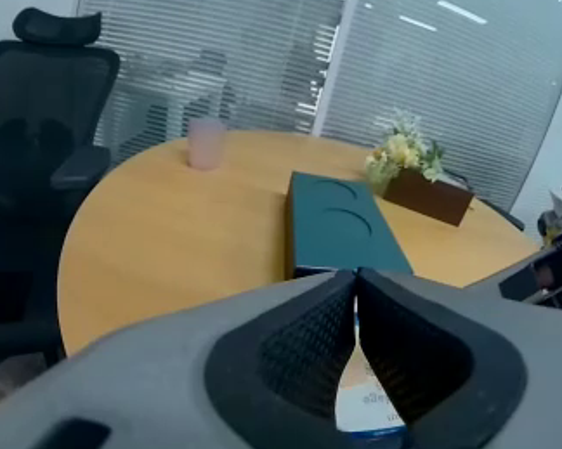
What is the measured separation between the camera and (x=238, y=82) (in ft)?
2.803

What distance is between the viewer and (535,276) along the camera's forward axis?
0.443ft

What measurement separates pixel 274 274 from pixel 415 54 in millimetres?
871

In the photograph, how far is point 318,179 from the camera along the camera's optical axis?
469 mm

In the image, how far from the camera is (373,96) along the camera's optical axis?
31.99 inches

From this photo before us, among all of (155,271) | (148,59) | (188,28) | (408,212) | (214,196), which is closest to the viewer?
(155,271)

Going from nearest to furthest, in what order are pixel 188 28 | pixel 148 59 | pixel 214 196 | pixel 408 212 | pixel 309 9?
pixel 214 196 < pixel 408 212 < pixel 309 9 < pixel 188 28 < pixel 148 59

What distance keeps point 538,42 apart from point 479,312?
4.292 ft

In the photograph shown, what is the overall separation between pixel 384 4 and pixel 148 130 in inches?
40.69

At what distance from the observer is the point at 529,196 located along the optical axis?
3.114ft

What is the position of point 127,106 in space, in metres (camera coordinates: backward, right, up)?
(-0.962, -0.647, 0.430)

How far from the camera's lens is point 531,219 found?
0.997 meters

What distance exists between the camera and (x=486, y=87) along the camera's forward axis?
71.9 cm

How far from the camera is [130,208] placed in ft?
1.351

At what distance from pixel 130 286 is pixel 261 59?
80.6 cm

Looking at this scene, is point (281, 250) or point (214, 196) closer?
point (281, 250)

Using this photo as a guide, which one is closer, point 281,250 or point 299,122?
point 281,250

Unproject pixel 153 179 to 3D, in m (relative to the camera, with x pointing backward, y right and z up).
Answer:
(-0.486, -0.240, 0.073)

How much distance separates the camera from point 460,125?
32.52 inches

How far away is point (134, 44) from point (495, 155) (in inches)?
61.97

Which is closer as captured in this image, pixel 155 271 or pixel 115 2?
pixel 155 271

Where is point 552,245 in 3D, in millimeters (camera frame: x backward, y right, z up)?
(-129, 183, -31)

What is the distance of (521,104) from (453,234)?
82.7cm
